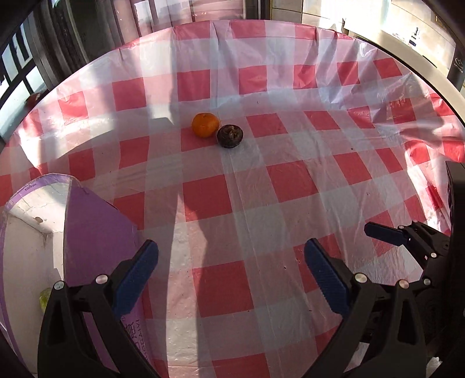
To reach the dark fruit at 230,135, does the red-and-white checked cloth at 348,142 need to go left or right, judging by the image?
left

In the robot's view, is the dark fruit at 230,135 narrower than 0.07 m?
Yep.

